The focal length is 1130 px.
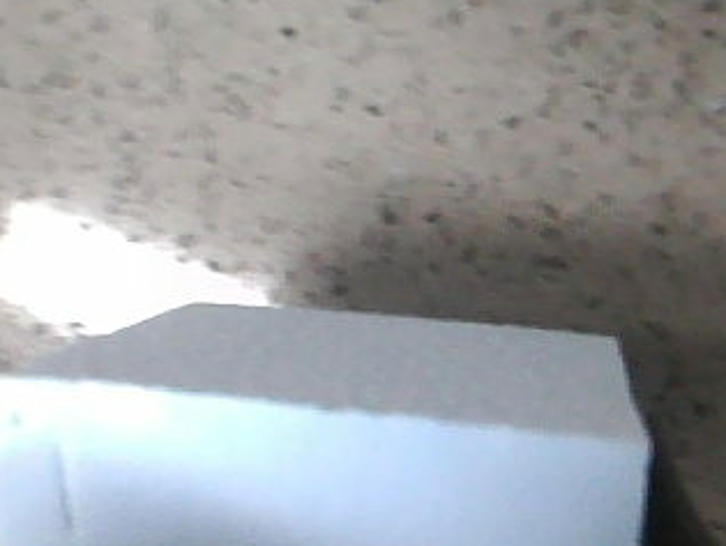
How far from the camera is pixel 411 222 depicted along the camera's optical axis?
18.4cm

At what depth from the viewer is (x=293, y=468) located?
0.332 ft

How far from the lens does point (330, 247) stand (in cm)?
18.6

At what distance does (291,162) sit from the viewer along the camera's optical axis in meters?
0.186

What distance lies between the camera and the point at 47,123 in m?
0.191

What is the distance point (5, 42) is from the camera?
19.1cm

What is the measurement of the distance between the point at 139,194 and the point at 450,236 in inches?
2.08

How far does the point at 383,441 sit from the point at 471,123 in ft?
0.303

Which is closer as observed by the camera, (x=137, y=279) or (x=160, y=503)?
(x=160, y=503)

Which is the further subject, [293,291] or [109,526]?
[293,291]

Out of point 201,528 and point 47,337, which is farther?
point 47,337

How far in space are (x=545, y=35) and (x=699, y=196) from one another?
34 millimetres

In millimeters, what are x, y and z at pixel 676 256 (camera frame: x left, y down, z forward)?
(-48, -2, 179)

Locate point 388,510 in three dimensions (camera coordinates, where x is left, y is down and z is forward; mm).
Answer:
(-2, 21, 100)

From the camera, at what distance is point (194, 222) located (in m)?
0.189

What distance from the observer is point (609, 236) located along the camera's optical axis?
18.0 centimetres

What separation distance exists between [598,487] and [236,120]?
0.351 feet

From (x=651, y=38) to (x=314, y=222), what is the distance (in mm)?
59

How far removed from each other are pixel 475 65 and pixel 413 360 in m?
0.071

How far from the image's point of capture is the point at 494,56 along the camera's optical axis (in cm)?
18.1

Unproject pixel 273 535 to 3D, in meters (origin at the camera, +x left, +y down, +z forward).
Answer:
(0.008, 0.024, 0.102)
